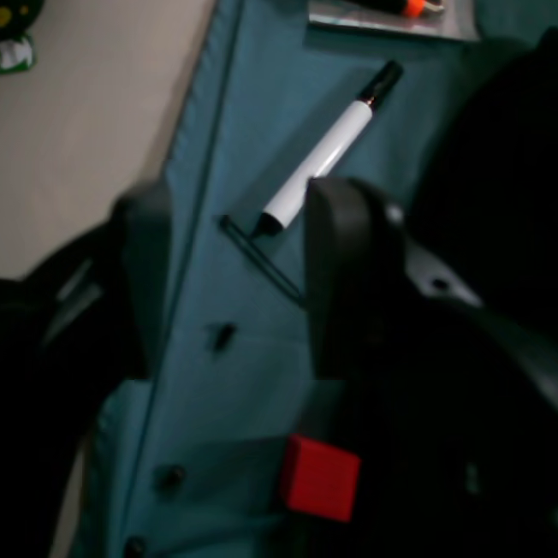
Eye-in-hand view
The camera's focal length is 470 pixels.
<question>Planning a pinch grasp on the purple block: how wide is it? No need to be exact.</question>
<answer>Can't see any purple block.</answer>
